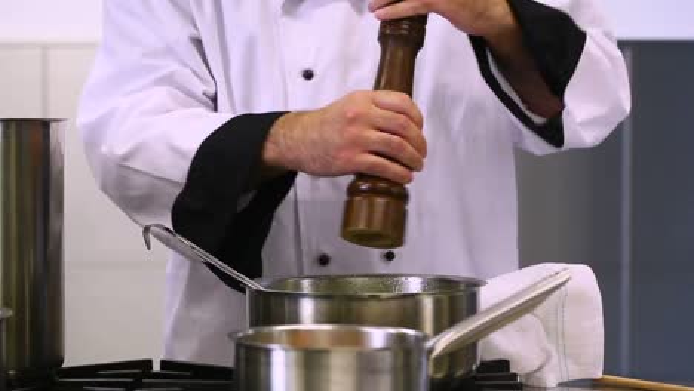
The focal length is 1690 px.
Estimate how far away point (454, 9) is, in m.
1.512
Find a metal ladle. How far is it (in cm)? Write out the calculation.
Position in the image: (195, 254)
Endpoints: (146, 227), (272, 291)
Apparent size = √((272 - 146)² + (291 - 227)²) = 141 px
Real size ≈ 11.6 cm
Distance from the camera = focal length × real size / apparent size = 1690 × 11.6 / 141 = 139.0 cm
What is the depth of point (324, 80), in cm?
173.6
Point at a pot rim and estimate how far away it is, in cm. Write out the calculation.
Position in the image: (350, 295)
Endpoints: (246, 289), (484, 283)
Apparent size = √((484 - 246)² + (289 - 283)²) = 238 px
Real size ≈ 19.0 cm
Distance from the camera = focal length × real size / apparent size = 1690 × 19.0 / 238 = 134.9 cm
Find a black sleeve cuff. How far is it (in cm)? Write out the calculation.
Position in the image: (224, 194)
Endpoints: (221, 279), (240, 116)
Apparent size = √((240 - 221)² + (279 - 116)²) = 164 px
Real size ≈ 14.8 cm
Distance from the camera = focal length × real size / apparent size = 1690 × 14.8 / 164 = 152.5 cm
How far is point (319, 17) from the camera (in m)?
1.758
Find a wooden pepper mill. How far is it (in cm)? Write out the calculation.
Position in the image: (378, 193)
Endpoints: (369, 246), (405, 18)
Apparent size = √((405 - 369)² + (246 - 18)²) = 231 px
Real size ≈ 19.0 cm
Distance from the camera = focal length × real size / apparent size = 1690 × 19.0 / 231 = 139.0 cm
